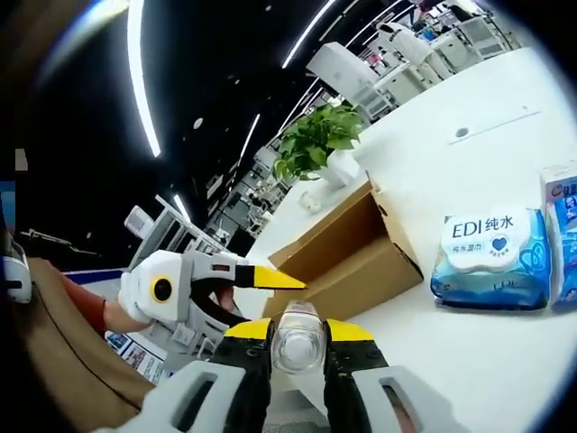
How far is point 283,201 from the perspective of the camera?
1.797 meters

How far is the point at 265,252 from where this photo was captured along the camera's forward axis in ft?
3.610

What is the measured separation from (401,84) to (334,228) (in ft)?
9.903

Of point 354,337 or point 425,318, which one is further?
point 425,318

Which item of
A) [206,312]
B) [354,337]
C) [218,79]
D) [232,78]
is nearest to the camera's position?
[354,337]

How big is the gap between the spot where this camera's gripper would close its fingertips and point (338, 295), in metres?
0.135

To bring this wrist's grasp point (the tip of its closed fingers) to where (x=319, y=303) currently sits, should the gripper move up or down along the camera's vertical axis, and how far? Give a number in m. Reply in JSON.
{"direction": "down", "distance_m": 0.050}

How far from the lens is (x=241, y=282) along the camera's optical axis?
171 mm

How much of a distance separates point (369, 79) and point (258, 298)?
5.286 m

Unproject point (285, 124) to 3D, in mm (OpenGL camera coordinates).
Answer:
(-398, 3246, -5001)

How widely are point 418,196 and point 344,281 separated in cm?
24.4

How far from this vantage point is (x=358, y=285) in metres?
0.234

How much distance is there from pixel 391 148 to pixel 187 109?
2.974 m

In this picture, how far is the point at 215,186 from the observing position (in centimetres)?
486.5

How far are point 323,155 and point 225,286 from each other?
1.564 feet

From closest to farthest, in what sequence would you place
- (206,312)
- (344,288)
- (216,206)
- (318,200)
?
(206,312)
(344,288)
(318,200)
(216,206)

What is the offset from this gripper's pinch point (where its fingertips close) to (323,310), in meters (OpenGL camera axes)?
(0.027, -0.067, -0.153)

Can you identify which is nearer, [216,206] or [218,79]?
[218,79]

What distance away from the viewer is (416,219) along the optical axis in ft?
0.977

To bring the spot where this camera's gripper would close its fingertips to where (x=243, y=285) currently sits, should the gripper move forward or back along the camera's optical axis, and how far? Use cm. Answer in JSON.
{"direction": "forward", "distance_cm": 4.2}

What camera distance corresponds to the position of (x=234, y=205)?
546.0cm

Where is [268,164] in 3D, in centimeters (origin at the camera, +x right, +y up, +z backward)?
(-92.8, 208.4, -549.2)

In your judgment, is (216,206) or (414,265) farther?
(216,206)

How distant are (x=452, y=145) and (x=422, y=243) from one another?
0.265m

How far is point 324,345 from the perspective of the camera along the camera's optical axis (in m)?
0.087

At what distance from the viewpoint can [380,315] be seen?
0.806ft

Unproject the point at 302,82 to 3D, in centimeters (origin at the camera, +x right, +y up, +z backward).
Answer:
(11.1, 448.8, -437.6)
